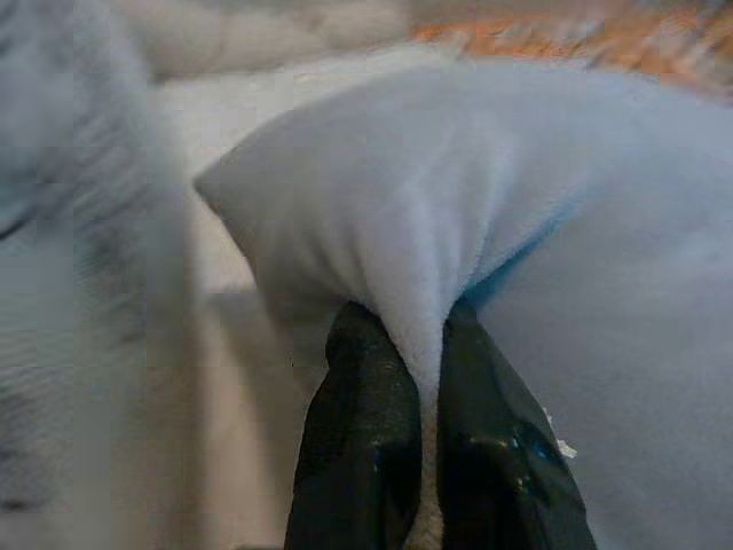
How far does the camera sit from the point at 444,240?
0.08 metres

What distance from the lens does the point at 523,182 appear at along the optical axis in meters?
0.10

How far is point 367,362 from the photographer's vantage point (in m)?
0.07

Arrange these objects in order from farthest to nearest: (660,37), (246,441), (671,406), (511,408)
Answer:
(660,37) → (246,441) → (671,406) → (511,408)

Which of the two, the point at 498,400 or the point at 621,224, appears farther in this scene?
the point at 621,224

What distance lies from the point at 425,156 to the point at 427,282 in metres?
0.04

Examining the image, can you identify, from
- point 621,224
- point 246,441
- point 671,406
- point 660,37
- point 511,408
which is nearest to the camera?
point 511,408

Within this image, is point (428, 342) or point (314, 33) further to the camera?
point (314, 33)

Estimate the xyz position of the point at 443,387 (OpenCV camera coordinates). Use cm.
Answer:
(1.1, 1.6, 6.8)

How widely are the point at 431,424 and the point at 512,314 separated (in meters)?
0.04

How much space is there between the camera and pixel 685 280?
0.10m

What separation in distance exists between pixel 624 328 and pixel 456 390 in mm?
51

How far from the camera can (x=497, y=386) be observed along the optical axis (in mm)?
66

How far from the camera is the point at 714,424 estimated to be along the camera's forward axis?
0.08 metres

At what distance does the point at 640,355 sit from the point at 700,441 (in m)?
0.02

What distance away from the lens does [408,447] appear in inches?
2.45

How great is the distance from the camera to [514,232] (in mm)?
94

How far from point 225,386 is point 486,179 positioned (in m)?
0.25

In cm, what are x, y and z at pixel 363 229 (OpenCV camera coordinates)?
(-0.1, -0.8, 8.5)

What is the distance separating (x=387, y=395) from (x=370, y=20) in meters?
0.94

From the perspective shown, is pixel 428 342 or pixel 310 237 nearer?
pixel 428 342

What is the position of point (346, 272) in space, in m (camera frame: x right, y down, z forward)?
(-0.005, -0.001, 0.086)

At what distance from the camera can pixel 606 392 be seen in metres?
0.09
